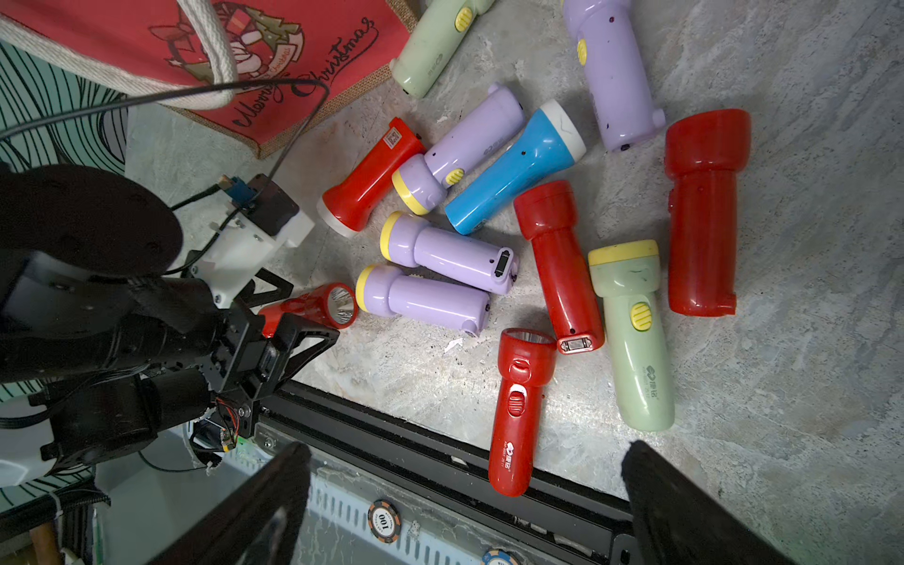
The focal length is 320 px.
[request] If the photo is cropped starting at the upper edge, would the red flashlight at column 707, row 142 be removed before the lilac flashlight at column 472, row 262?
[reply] Yes
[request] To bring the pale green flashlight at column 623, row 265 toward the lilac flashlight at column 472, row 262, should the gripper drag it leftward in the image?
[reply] Yes
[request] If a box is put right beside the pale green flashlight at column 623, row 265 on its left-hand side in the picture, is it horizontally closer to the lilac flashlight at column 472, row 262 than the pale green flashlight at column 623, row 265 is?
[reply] Yes
